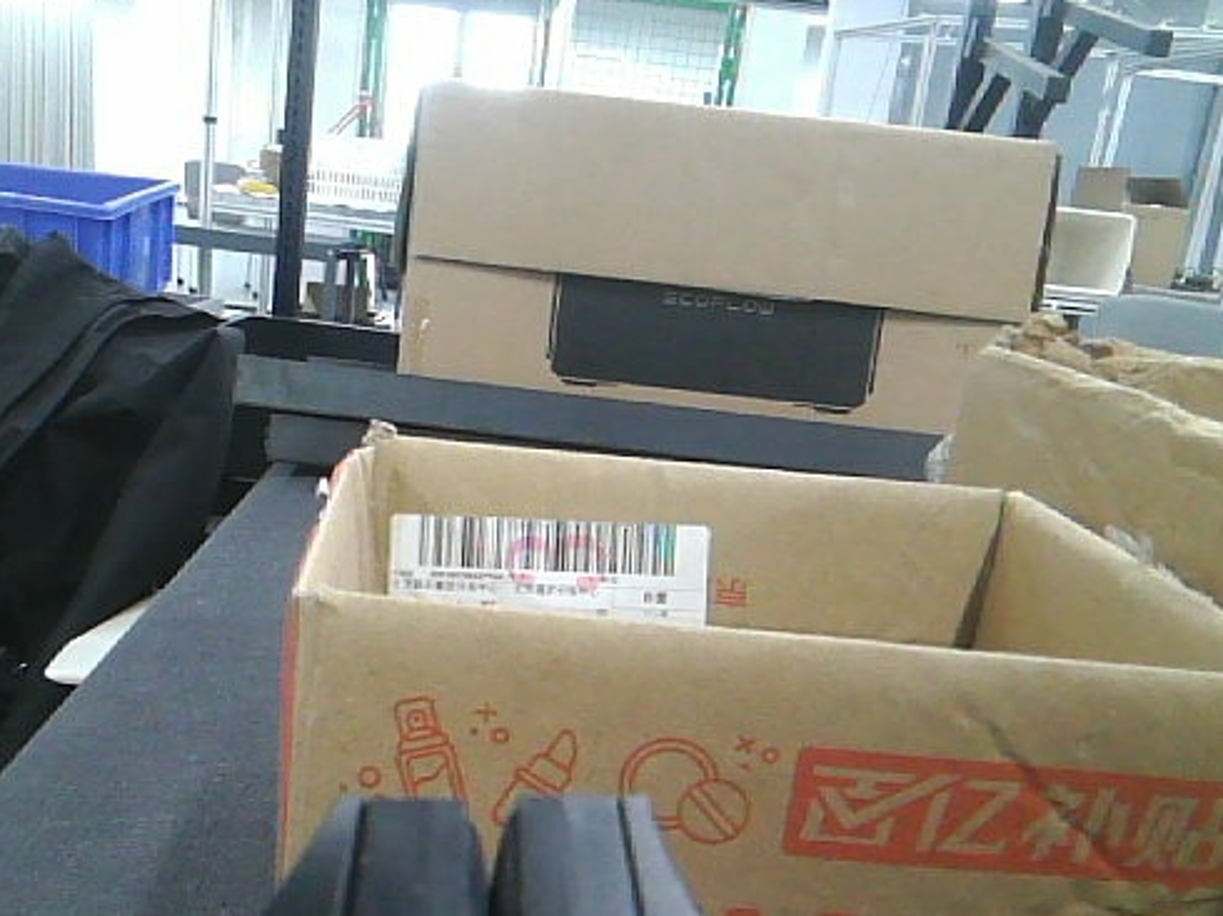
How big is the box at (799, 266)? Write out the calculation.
Real span ≈ 47.1 cm
Edge pixels: (410, 225), (1035, 292)
Span in the image = √((1035 − 410)² + (292 − 225)²) = 629 px
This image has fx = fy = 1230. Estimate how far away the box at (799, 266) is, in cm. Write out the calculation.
Depth = focal length × real span / span in the image = 1230 × 47.1 / 629 = 92.1 cm
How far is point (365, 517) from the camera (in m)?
0.356
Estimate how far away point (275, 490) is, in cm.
91.7
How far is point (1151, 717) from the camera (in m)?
0.235
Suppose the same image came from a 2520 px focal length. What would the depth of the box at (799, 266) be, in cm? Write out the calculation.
Depth = focal length × real span / span in the image = 2520 × 47.1 / 629 = 188.7 cm
